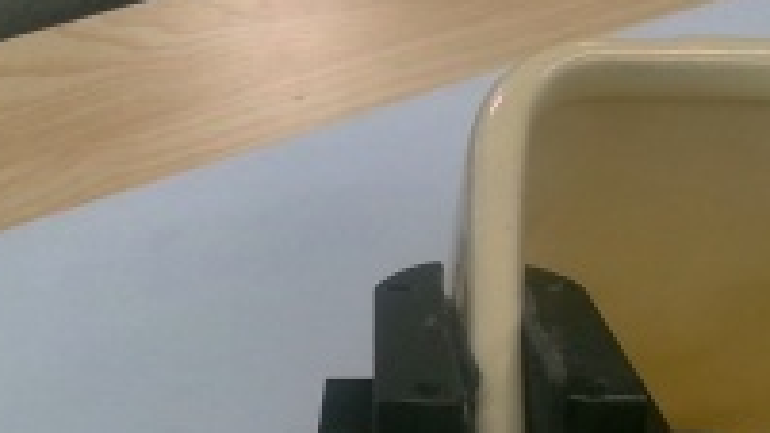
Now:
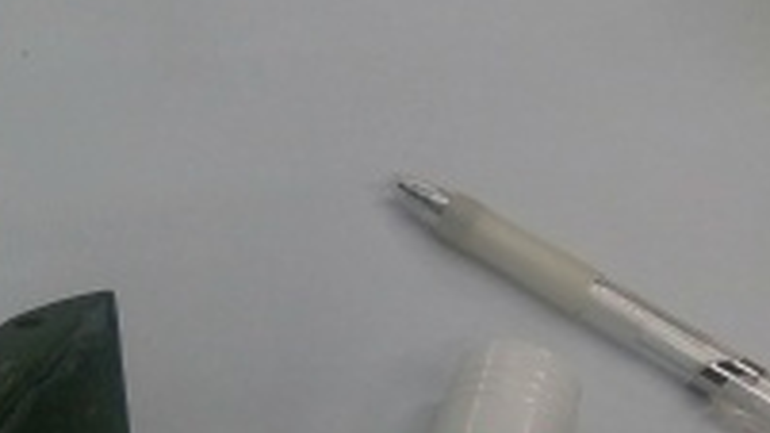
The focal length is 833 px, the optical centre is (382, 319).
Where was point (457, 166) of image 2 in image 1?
out of view
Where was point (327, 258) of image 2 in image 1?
out of view
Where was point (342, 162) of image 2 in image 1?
out of view
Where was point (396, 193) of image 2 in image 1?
out of view
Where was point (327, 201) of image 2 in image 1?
out of view
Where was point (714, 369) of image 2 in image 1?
out of view
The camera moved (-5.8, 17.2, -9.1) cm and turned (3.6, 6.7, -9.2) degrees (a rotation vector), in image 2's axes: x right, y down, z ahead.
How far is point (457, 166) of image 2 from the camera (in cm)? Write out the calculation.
Match in image 1: out of view, so can't triangulate
Depth by eye: about 21.4 cm
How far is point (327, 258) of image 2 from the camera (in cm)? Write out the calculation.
Match in image 1: out of view, so can't triangulate
Depth by eye: about 19.0 cm
